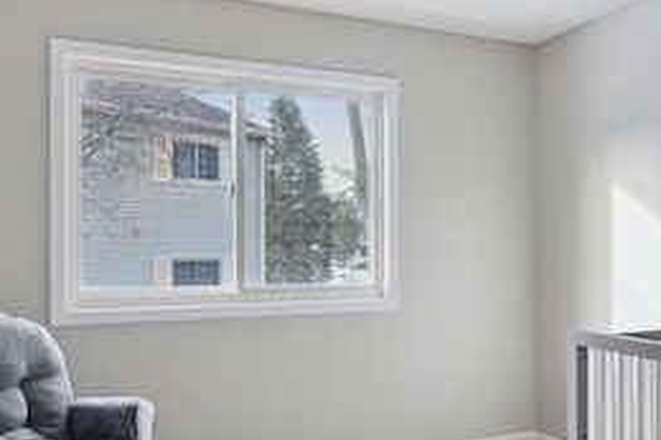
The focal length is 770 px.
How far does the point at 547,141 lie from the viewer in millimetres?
4309

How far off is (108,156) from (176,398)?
115cm

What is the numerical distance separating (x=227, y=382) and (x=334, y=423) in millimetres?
598

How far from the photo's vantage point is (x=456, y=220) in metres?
4.24

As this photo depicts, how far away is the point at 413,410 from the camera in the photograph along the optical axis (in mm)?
4116

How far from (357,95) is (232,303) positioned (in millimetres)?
1280

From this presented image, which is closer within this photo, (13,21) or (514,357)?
(13,21)

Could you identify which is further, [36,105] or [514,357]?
[514,357]

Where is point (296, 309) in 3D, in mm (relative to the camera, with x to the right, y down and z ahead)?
(-150, 450, 3906)

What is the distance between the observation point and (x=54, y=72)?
356 centimetres

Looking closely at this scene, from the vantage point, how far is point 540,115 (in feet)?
14.4

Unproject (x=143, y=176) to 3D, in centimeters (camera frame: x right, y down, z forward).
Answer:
(-84, -19, 377)

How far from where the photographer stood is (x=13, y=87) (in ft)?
11.5

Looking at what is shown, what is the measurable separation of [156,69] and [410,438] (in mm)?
2262

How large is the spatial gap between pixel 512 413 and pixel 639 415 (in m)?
1.89

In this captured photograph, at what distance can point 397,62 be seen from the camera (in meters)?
4.16

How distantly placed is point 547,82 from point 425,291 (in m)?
1.39

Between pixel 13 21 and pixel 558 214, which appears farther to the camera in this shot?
pixel 558 214

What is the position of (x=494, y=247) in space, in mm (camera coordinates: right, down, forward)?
(950, 163, 4317)

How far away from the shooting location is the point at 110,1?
3.68 m

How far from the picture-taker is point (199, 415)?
12.2 ft
